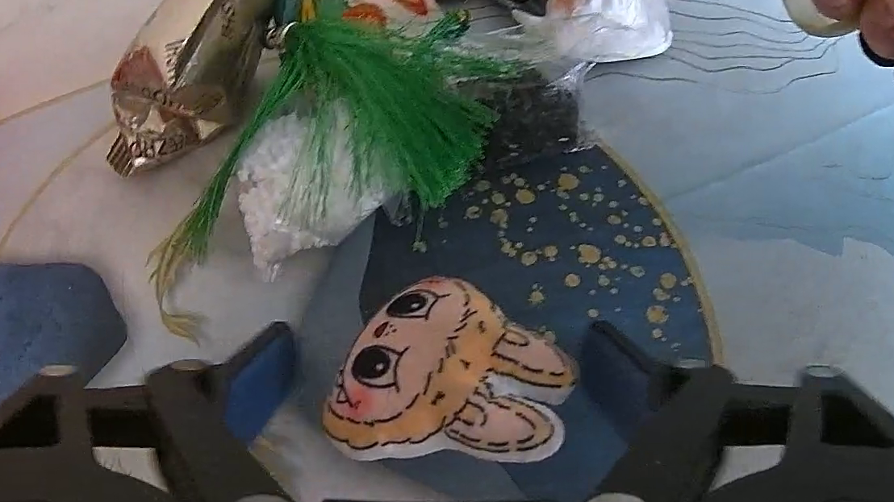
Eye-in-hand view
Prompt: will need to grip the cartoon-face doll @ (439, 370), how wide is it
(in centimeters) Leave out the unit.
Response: 5.5

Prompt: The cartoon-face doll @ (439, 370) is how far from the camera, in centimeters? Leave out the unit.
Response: 13.0

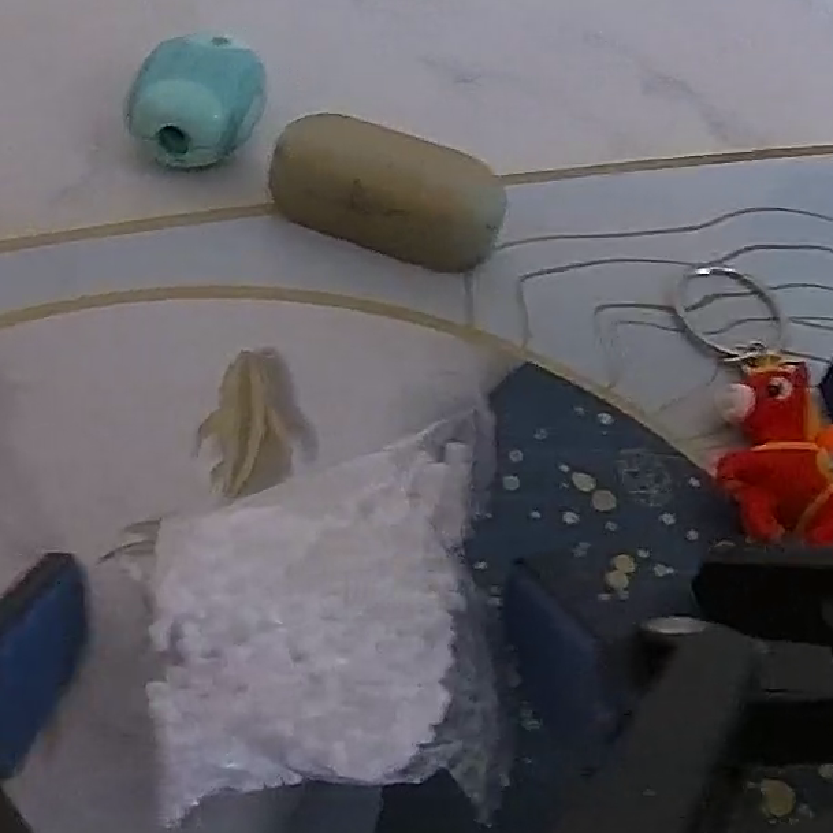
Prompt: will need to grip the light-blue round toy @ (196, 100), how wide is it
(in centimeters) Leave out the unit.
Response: 3.0

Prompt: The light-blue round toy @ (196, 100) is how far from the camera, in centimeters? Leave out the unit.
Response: 22.8

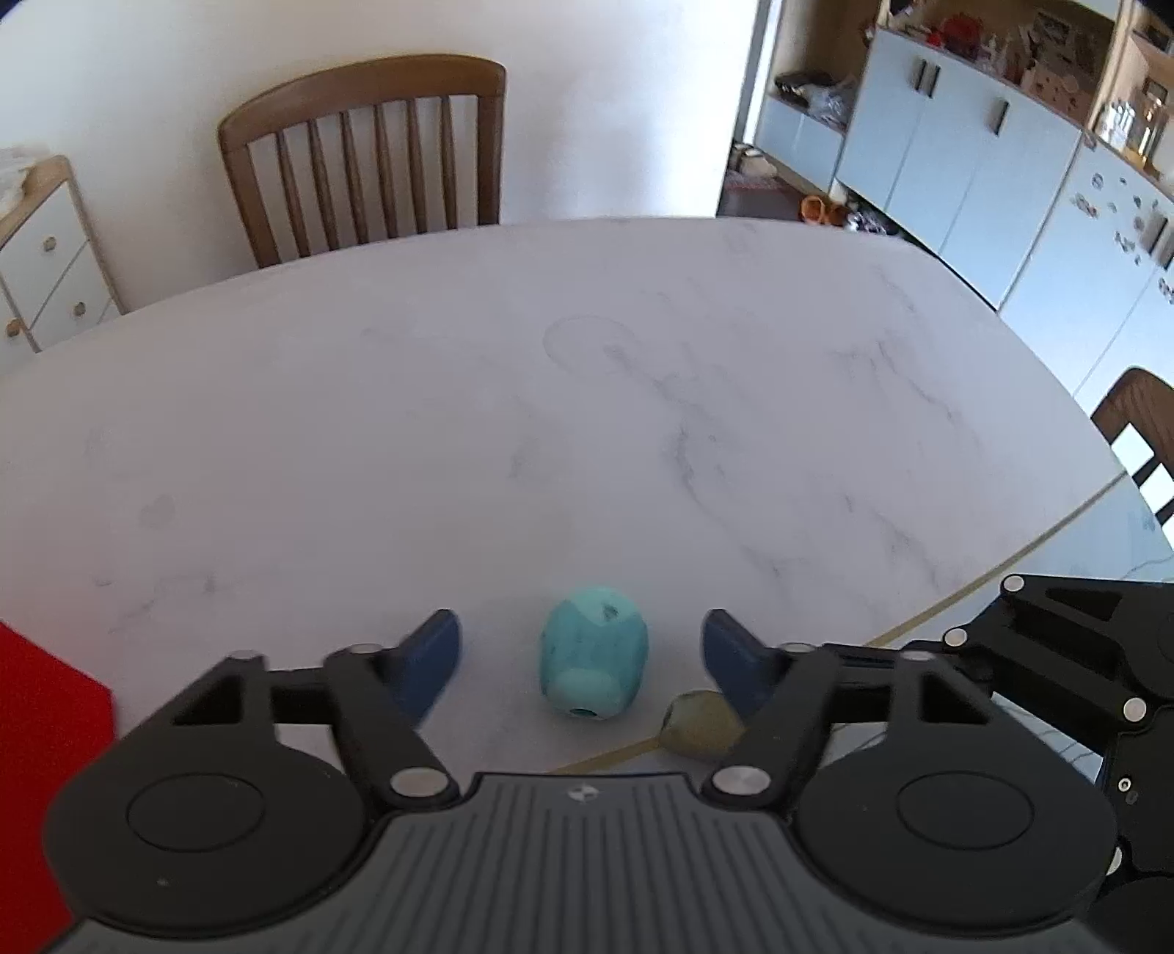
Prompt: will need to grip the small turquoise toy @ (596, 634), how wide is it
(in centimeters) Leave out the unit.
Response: 3.0

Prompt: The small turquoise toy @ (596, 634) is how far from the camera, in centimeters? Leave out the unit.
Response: 15.0

